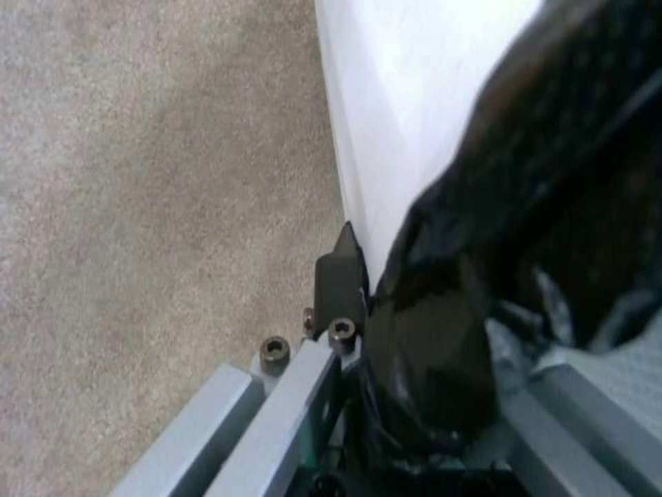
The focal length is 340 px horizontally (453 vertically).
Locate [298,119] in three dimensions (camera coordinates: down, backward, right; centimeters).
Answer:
(-8.8, -30.7, -3.0)

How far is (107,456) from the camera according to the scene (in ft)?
0.897

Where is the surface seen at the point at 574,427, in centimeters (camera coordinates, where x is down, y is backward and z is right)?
(3.0, -7.5, 5.5)

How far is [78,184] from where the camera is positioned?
10.00 inches

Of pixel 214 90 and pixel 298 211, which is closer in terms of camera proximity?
pixel 214 90

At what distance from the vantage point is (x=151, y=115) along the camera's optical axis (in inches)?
10.52

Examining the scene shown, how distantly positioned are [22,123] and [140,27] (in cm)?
9.9

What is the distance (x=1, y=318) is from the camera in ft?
0.801

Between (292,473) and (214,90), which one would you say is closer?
(292,473)

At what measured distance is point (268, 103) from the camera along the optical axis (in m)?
0.297

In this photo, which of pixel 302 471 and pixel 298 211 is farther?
pixel 298 211

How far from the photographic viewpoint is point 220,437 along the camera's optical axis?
7.4 centimetres

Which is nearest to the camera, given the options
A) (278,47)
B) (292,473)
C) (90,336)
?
(292,473)

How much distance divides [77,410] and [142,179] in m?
0.147

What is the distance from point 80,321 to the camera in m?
0.260

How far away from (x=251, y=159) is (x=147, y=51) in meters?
0.100

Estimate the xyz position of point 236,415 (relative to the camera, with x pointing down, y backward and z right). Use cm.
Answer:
(2.9, -7.8, -2.2)

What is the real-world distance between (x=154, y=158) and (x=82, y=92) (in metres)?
0.060

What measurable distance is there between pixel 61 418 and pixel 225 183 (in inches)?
7.40

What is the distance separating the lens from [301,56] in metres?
0.306

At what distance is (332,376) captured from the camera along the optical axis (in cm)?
8.8

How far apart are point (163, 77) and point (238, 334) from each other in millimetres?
172

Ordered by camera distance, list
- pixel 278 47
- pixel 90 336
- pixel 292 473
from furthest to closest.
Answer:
pixel 278 47 > pixel 90 336 > pixel 292 473
